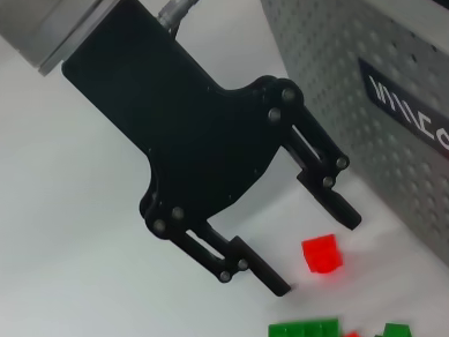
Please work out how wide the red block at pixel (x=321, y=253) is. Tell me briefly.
About 1.6 centimeters, judging by the image.
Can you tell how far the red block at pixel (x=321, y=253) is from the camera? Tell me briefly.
Somewhere near 33.1 centimeters.
